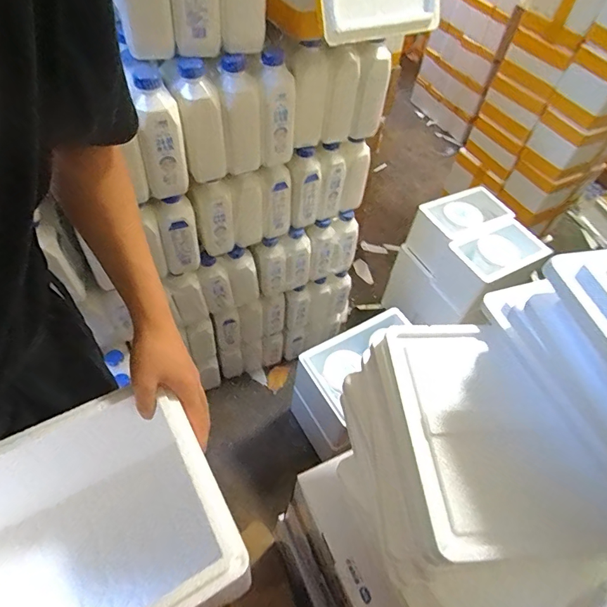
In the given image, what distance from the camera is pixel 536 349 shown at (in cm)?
41.2

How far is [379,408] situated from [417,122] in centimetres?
241.7

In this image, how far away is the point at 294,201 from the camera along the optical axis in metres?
0.94

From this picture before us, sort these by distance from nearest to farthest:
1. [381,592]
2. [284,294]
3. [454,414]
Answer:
[454,414], [381,592], [284,294]

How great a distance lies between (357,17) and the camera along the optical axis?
0.62 metres

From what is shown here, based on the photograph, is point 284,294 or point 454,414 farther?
point 284,294

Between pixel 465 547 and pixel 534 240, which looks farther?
pixel 534 240

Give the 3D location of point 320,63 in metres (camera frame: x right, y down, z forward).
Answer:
(0.030, -0.432, 0.739)

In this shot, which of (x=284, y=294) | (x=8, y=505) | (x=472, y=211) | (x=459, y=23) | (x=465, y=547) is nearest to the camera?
(x=465, y=547)

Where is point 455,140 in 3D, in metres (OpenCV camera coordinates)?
(0.827, -0.889, 2.235)

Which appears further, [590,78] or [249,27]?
[590,78]

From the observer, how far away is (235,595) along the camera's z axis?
0.47 m

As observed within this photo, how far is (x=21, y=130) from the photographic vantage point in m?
0.23

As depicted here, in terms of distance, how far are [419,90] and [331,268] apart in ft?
5.93

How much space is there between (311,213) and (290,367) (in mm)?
629

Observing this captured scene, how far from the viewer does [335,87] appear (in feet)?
2.58

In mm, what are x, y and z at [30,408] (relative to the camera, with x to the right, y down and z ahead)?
(-280, 107, 420)

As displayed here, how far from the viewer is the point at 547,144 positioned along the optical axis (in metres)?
1.25

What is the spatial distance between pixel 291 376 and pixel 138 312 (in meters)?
1.02

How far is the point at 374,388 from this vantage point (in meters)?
0.47

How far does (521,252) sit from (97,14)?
4.033ft

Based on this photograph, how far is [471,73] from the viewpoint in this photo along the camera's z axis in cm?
208.3

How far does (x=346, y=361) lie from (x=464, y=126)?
1.64 meters
